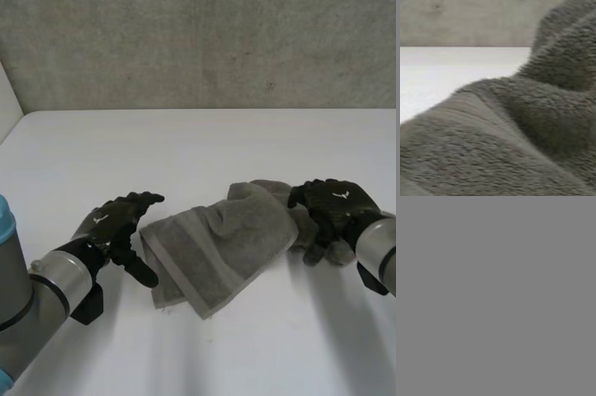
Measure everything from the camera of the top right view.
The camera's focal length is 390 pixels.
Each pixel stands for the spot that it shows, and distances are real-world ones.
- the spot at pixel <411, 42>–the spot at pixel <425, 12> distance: 6.4 cm.
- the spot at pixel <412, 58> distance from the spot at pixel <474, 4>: 19.9 cm.
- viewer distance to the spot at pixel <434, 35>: 78.0 cm.
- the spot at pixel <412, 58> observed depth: 68.9 cm.
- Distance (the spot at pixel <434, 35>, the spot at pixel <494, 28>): 14.1 cm.
